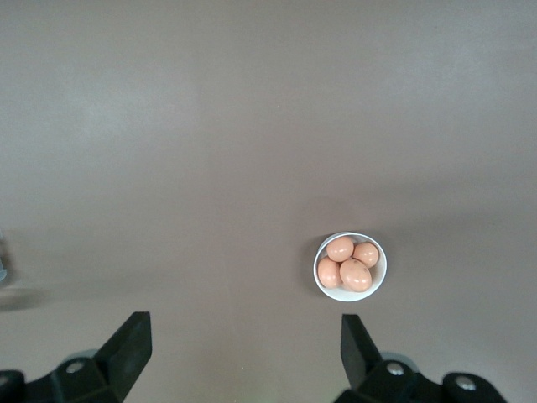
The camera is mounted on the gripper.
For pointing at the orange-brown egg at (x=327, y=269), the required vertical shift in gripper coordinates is down.
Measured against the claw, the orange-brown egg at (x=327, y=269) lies right.
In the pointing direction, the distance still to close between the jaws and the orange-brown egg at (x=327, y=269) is 351 millimetres.
